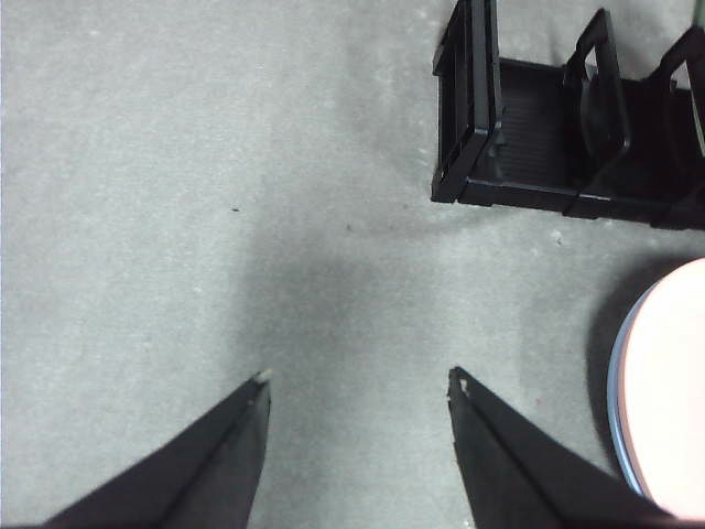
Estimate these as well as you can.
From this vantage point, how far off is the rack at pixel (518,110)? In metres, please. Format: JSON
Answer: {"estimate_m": 0.37}
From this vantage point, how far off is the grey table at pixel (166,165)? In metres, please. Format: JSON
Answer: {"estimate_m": 0.32}
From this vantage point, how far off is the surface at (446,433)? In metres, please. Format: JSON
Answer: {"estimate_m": 0.29}
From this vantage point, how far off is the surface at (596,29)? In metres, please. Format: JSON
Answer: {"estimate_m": 0.33}
